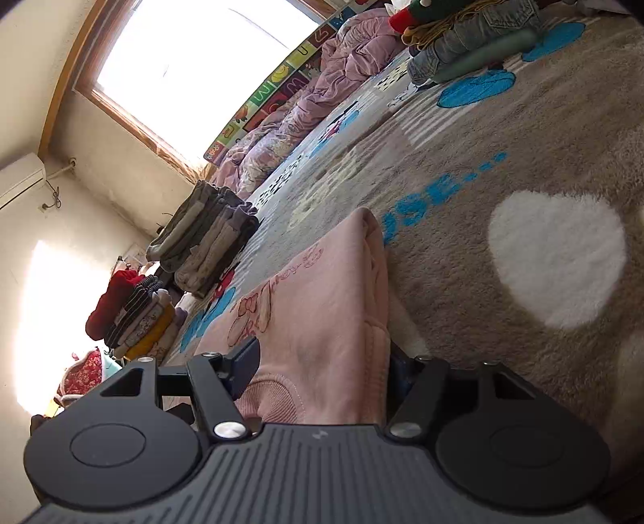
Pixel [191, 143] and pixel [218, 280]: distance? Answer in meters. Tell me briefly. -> Somewhere around 1.69 meters.
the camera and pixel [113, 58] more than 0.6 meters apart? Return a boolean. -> true
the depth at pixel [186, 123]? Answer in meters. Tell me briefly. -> It's about 1.78 meters away.
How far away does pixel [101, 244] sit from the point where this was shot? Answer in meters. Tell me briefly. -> I'd say 1.96 meters.
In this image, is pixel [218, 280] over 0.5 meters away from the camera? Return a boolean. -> true
